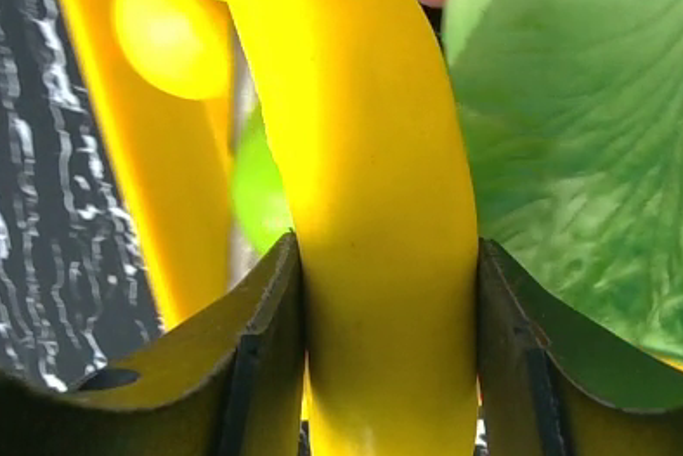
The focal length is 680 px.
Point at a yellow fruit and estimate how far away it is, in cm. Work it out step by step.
Pixel: (349, 75)
Opposite edges: (301, 247), (474, 209)
Apparent size = sqrt((474 - 301)**2 + (247 - 209)**2) = 177 px
True size ~ 3.4 cm
Distance = focal length * true size / apparent size = 680 * 3.4 / 177 = 13.1 cm
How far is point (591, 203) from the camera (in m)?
0.16
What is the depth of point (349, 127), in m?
0.12
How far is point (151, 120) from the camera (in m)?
0.34
